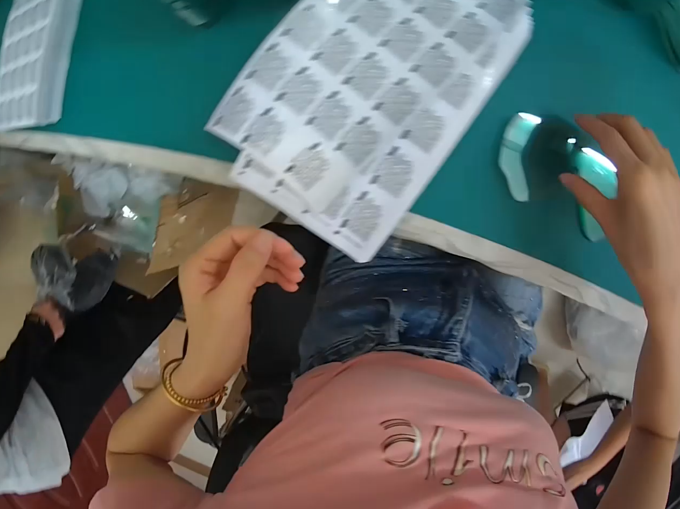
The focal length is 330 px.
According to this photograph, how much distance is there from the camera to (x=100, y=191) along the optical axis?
2.195 feet

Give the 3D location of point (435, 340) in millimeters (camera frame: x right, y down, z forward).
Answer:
(99, 88, 325)

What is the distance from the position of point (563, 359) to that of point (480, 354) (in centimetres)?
144.6

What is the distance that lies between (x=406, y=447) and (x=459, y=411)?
4.6cm

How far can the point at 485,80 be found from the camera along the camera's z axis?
0.215 meters

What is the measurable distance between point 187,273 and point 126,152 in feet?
0.601

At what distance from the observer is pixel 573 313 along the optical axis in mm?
912

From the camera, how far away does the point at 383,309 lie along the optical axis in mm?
352

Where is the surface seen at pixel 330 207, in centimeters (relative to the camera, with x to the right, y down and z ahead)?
(-0.7, -3.6, 25.6)

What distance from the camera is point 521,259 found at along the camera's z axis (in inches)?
10.84

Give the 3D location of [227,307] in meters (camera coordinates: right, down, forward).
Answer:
(-0.069, 0.032, 0.193)

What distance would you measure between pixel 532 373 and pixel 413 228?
37.3 centimetres

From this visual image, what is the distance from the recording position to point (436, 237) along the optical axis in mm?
278

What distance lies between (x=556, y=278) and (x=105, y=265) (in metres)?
0.795

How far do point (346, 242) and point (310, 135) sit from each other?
0.089 m

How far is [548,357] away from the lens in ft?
4.426

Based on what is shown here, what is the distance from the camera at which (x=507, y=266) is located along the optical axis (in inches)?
11.01

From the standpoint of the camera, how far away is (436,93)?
212 mm
